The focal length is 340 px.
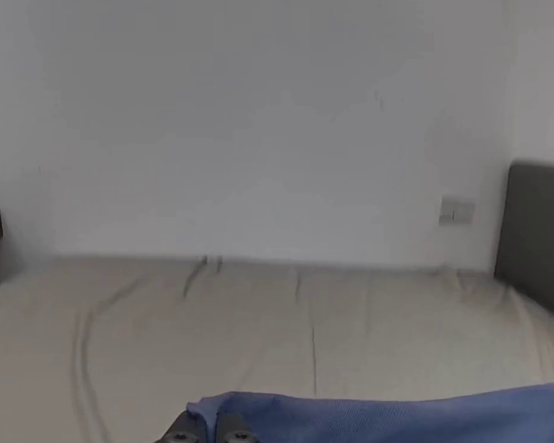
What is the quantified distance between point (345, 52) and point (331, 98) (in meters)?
0.192

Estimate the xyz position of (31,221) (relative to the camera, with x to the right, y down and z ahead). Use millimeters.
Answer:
(-1046, -29, 1207)

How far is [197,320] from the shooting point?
2.722 feet

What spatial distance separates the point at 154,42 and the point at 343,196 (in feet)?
3.011

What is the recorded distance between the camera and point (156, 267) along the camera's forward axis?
1.173 meters

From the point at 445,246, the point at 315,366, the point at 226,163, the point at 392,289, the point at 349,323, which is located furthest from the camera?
the point at 445,246

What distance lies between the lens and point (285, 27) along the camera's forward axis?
114.7cm

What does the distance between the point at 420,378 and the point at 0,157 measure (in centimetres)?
170.2

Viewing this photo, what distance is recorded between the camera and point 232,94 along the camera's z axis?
3.890 ft

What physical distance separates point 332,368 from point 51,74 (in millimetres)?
1435

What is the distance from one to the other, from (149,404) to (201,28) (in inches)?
47.81

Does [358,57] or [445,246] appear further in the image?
[445,246]

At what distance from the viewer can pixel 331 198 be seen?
129.2 cm

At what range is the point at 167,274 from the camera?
1116 mm

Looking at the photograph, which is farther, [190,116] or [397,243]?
[397,243]

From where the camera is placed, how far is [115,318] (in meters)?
0.789

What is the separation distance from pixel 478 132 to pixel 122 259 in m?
1.556

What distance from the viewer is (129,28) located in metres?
1.094

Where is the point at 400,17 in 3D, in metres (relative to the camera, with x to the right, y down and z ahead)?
(0.515, -0.808, 1.165)

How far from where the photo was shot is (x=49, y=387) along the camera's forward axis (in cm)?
49.3

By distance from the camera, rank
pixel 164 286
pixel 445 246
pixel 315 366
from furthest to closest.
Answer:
pixel 445 246 > pixel 164 286 > pixel 315 366

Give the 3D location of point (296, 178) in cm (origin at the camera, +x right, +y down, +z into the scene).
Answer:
(7.5, -15.9, 126.7)

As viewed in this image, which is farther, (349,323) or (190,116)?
(190,116)
